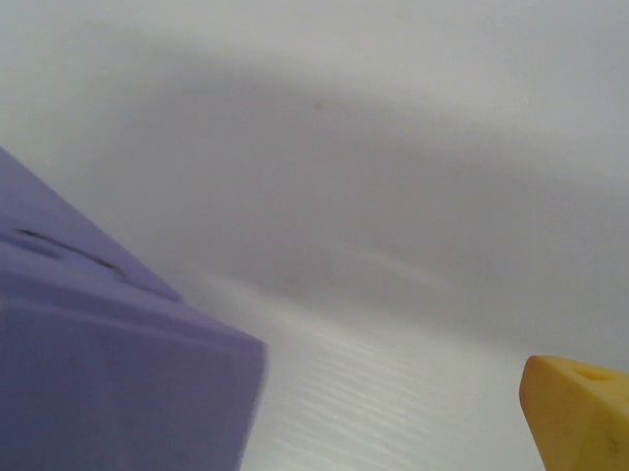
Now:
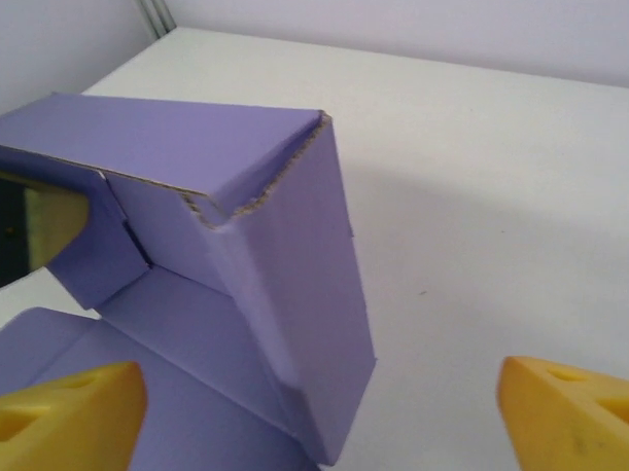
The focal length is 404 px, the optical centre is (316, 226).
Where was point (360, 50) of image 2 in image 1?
out of view
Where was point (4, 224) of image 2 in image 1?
out of view
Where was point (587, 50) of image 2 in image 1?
out of view
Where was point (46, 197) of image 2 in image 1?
out of view
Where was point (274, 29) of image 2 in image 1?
out of view
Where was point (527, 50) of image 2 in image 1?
out of view
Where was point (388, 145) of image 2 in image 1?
out of view
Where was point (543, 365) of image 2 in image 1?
on the gripper
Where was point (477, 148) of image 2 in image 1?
out of view
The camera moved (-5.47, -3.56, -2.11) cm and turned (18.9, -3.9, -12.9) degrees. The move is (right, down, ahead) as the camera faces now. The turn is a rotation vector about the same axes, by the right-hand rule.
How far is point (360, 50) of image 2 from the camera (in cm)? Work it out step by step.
In image 1: out of view, so can't triangulate
Depth ≈ 54.1 cm
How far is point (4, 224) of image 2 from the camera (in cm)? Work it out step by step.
In image 1: out of view, so can't triangulate
Depth ≈ 14.6 cm
